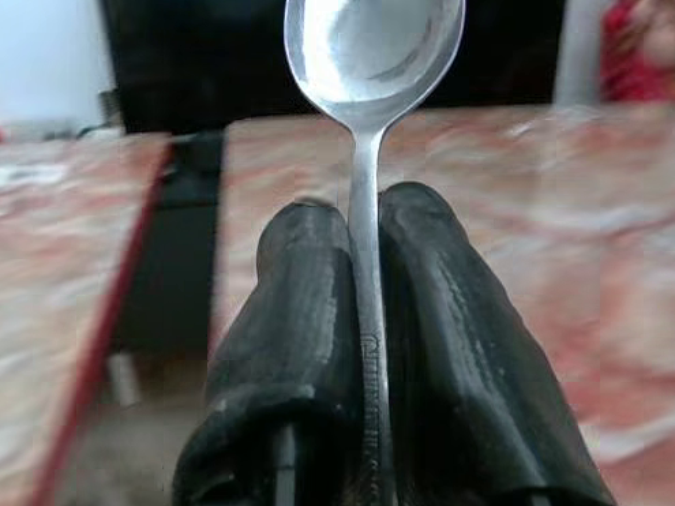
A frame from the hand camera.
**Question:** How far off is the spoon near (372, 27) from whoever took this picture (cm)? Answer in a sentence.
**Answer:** Along the camera's viewing axis, the spoon near (372, 27) is 12.4 cm out.

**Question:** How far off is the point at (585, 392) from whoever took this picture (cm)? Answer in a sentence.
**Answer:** Along the camera's viewing axis, the point at (585, 392) is 23.8 cm out.

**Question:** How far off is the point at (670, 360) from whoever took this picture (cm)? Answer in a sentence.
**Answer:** Along the camera's viewing axis, the point at (670, 360) is 25.5 cm out.

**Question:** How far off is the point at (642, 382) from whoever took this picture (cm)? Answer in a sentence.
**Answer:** Along the camera's viewing axis, the point at (642, 382) is 24.3 cm out.

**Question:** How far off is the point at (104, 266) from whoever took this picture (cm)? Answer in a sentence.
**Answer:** Along the camera's viewing axis, the point at (104, 266) is 39.6 cm out.

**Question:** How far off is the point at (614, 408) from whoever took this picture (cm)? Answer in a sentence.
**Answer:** Along the camera's viewing axis, the point at (614, 408) is 22.8 cm out.

